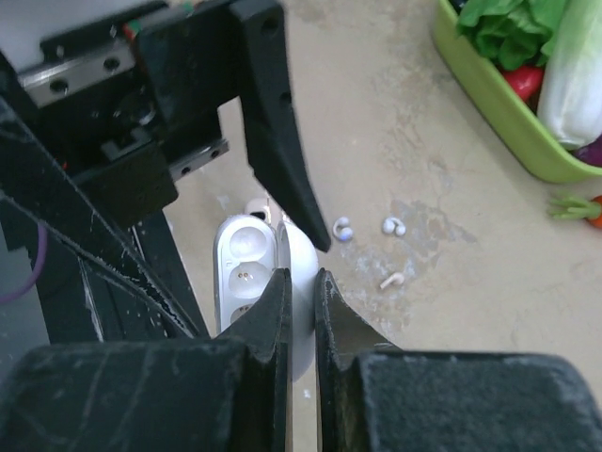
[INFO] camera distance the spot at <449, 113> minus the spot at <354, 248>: 0.07 metres
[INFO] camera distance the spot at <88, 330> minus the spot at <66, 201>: 0.25 metres
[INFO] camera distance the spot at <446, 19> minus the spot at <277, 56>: 0.32 metres
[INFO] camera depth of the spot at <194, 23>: 0.14 metres
